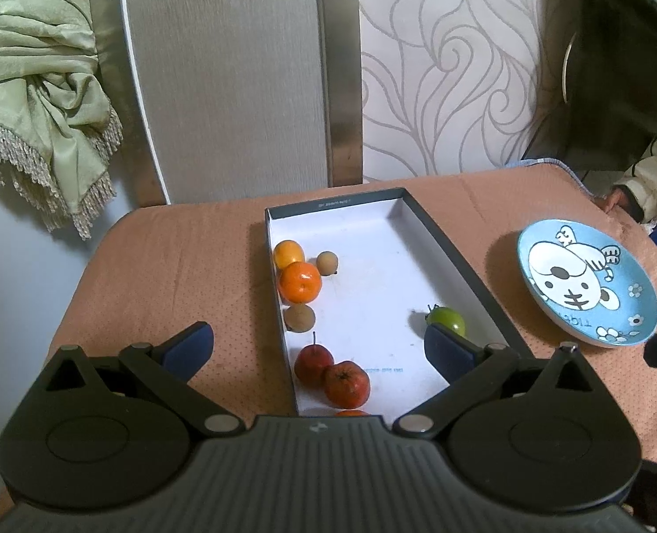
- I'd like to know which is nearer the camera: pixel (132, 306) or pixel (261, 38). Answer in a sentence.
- Pixel (132, 306) is the nearer one.
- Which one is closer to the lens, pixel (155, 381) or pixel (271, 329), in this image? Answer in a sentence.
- Pretty sure it's pixel (155, 381).
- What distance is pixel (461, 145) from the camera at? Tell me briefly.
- Roughly 598 mm.
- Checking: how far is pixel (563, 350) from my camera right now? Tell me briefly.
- Roughly 85 mm from the viewpoint.
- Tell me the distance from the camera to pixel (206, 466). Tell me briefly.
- 48 mm, roughly.
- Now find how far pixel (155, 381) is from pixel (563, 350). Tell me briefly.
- 124 mm
